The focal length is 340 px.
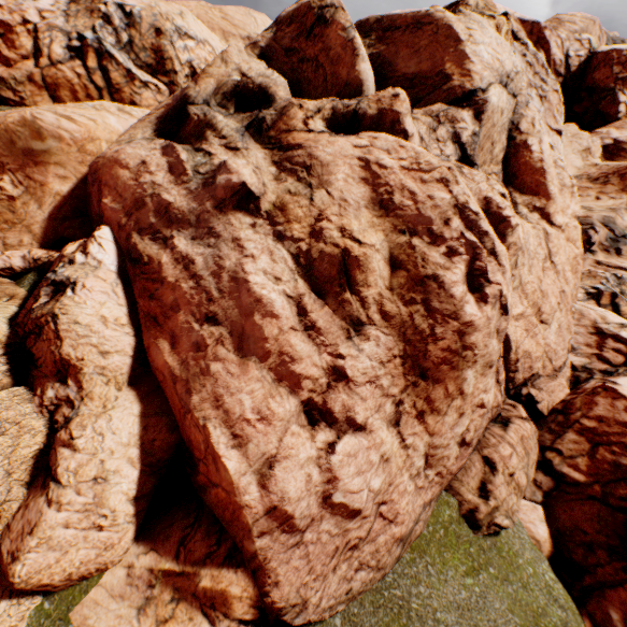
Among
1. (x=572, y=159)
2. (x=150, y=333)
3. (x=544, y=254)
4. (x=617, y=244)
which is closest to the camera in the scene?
(x=150, y=333)

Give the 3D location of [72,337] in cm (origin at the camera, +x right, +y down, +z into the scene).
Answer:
(-370, 37, 543)

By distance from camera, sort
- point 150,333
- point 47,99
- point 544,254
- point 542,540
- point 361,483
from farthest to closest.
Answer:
point 47,99
point 544,254
point 542,540
point 150,333
point 361,483

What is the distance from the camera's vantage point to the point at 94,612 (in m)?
4.76

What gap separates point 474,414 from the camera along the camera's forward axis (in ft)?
18.5

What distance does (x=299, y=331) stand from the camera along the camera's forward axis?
5.11 m

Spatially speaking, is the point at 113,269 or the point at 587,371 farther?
the point at 587,371

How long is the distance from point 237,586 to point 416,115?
9.24 meters

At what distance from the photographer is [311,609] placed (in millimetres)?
4898

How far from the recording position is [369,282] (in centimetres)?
533

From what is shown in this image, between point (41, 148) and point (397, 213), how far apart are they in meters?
6.76

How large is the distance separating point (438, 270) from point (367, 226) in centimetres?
137

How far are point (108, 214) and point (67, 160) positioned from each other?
5.20 feet

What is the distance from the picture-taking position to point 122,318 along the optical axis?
19.3 ft

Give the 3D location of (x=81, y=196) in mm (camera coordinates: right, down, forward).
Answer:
(-4748, -2397, 7287)

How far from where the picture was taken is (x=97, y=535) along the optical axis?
16.0 feet

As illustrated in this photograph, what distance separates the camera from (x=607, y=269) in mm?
12820

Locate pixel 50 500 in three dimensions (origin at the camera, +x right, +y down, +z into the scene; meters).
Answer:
(-3.62, 2.58, 4.81)

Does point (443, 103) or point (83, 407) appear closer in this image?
point (83, 407)

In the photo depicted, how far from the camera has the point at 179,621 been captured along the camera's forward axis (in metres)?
4.73

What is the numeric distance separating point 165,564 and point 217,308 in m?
3.77

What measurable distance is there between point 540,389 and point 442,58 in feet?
27.5

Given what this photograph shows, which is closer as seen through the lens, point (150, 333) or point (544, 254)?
point (150, 333)
